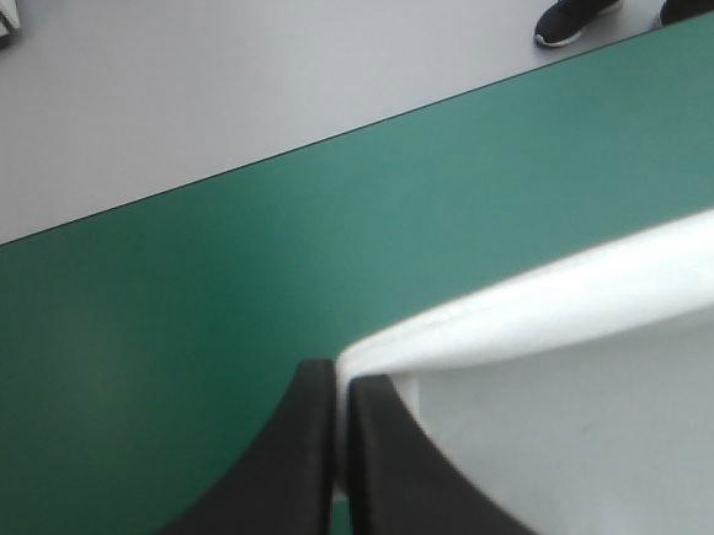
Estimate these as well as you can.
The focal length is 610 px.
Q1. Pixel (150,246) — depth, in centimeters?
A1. 48.8

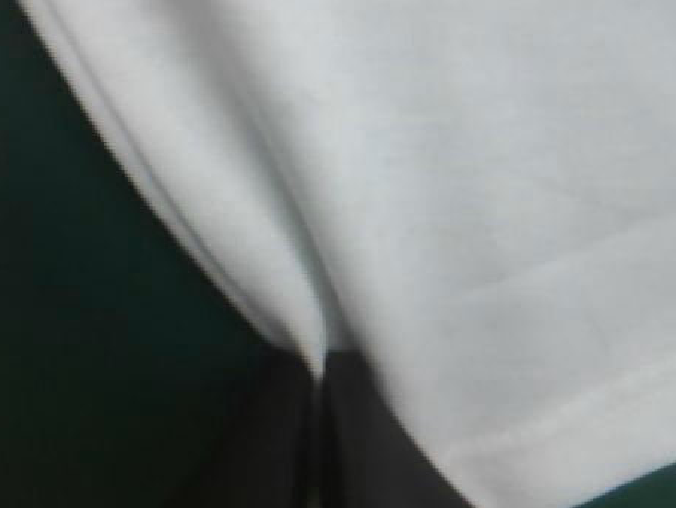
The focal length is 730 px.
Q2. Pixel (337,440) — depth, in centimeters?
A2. 9.1

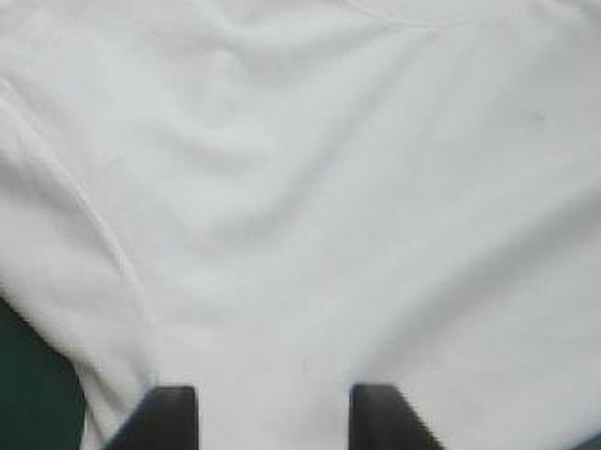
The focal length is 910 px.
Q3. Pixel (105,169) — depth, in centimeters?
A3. 40.2

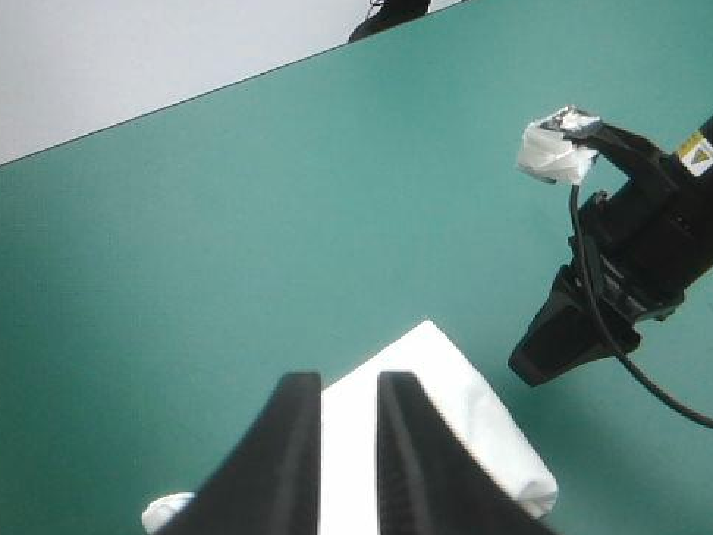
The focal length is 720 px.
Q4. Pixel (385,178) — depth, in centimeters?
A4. 63.2

